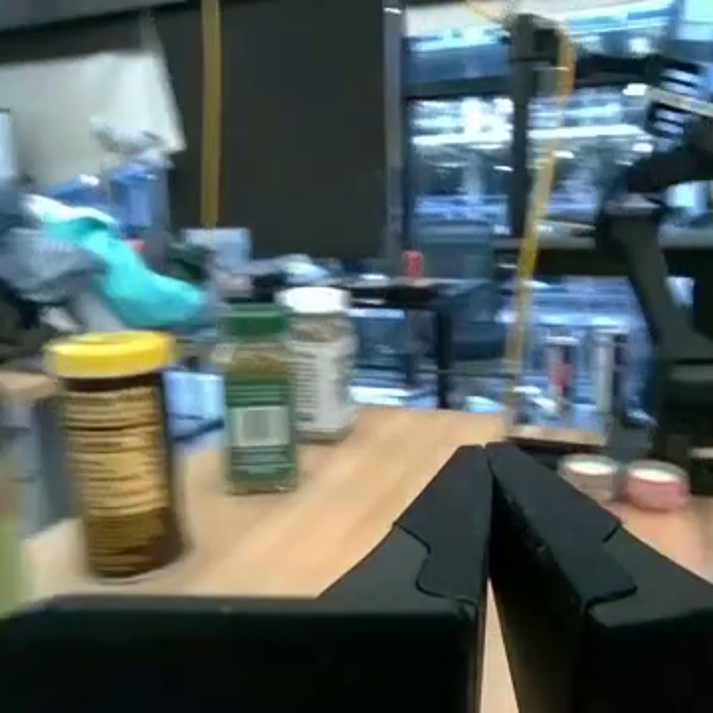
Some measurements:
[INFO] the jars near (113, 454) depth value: 276 millimeters
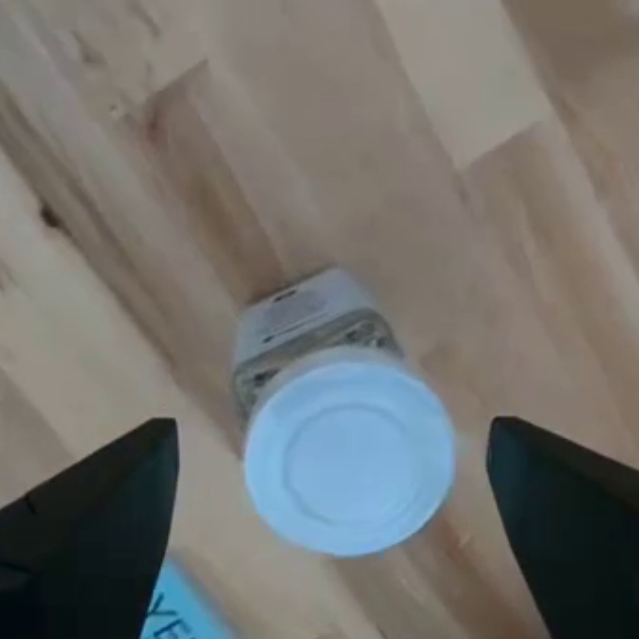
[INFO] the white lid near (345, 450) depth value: 128 millimeters
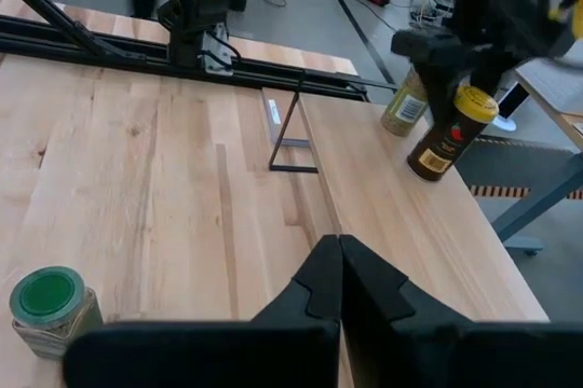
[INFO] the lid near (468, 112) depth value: 359 millimeters
